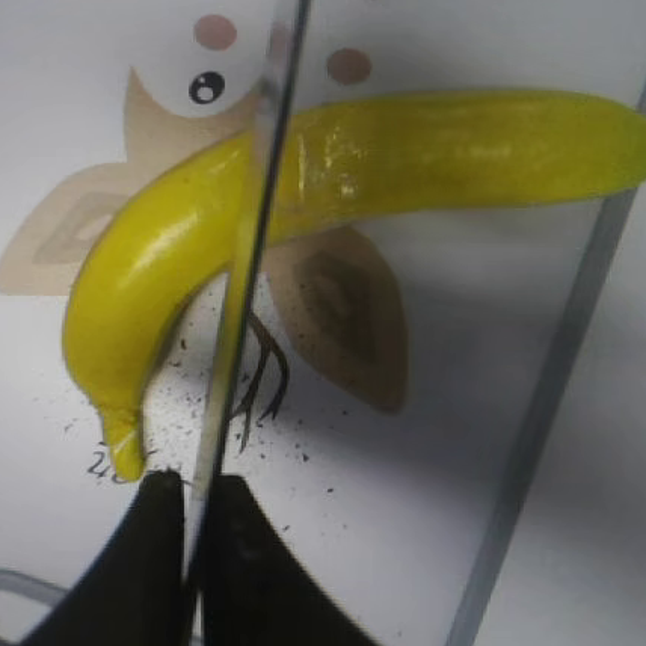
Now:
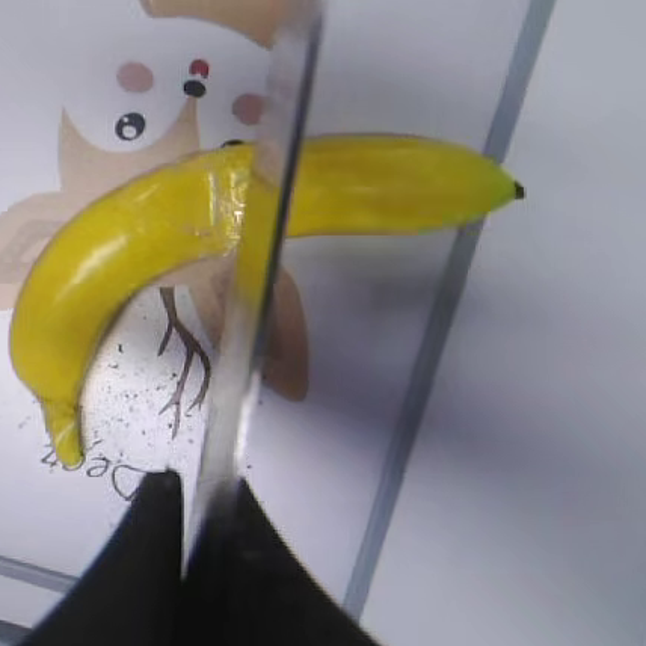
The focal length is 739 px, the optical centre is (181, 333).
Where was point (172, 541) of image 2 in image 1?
on the gripper
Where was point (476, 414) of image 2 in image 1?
[607, 440]
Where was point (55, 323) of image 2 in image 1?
[112, 309]
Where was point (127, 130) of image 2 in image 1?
[203, 92]
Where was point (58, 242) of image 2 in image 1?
[120, 214]
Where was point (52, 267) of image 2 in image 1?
[112, 243]
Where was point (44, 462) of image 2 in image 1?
[91, 472]
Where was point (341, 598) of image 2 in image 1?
out of view
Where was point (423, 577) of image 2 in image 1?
[534, 633]
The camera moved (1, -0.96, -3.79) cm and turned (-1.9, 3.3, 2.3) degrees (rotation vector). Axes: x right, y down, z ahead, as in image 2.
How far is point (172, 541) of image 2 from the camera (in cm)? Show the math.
Match in image 1: it moves with the camera, so can't triangulate
Depth by eye ≈ 9.7 cm
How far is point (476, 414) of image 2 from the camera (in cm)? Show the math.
Match in image 1: (607, 440)
Lens distortion: small
Without the rotation = (607, 440) rotated by (1.9, -3.3, -2.3) degrees = (554, 396)
Shift in x = 554 - 476 = 78 px
Pixels from centre = 554 - 181 = 373 px
Depth = (focal length * move right - pixels from centre * move ahead) / shift = (739 * 1 - 373 * (-3.79)) / 78 = (739 - (-1413.67)) / 78 = 2152.67 / 78 = 27.6 cm
